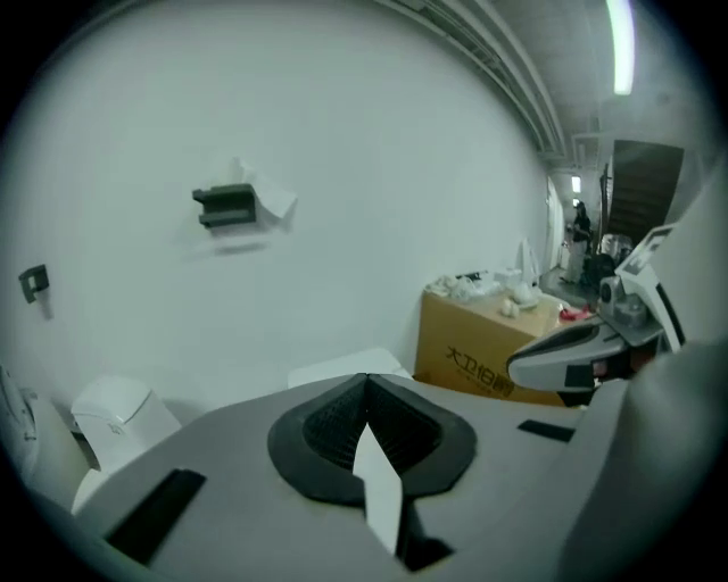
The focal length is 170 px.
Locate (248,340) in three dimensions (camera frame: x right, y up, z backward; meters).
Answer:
(-0.424, -0.183, -0.541)

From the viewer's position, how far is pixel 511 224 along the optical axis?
1.298 metres

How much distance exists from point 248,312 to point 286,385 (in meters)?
0.364

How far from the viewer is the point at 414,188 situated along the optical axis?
70.8 cm

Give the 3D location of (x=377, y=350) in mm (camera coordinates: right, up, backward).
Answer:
(46, -244, -666)

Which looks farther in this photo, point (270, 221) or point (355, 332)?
point (355, 332)

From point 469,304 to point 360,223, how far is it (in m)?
0.585

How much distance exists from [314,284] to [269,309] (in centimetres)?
18.5

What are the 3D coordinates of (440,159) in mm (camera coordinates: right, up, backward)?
(394, 686, -735)

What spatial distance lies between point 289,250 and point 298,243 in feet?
0.127

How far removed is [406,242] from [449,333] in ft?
1.561

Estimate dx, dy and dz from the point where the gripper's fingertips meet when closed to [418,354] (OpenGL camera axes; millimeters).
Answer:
(310, -337, -878)

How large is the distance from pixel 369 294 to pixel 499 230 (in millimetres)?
1312

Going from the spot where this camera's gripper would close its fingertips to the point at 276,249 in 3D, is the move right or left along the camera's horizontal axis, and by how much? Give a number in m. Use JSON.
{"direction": "left", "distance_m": 0.301}

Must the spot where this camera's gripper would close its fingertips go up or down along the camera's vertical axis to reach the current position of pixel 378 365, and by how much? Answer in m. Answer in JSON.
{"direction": "down", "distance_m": 0.214}

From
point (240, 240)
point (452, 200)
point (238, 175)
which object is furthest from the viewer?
point (452, 200)

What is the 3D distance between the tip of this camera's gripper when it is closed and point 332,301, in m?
0.571

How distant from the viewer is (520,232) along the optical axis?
146.6cm

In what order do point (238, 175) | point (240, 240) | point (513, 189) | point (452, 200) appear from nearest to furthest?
1. point (238, 175)
2. point (240, 240)
3. point (452, 200)
4. point (513, 189)

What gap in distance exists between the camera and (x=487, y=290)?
0.830m

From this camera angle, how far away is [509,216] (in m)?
1.242

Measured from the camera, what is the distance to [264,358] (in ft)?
1.908

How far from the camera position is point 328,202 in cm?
56.1

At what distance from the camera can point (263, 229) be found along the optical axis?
1.602 feet

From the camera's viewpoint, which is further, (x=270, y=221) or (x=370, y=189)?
(x=370, y=189)

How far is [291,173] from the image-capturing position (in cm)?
47.6
